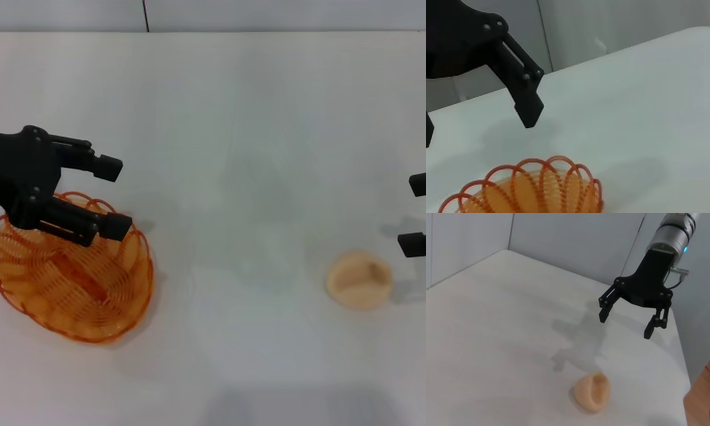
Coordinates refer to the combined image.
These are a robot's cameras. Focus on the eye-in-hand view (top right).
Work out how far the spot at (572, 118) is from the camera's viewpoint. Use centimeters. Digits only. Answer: 71.0
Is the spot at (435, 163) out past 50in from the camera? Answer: Nope.
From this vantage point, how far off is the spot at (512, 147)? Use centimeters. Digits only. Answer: 67.0
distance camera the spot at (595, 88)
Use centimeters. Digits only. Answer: 77.3
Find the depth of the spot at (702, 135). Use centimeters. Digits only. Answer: 63.2
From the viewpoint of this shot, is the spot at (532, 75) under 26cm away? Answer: Nope.
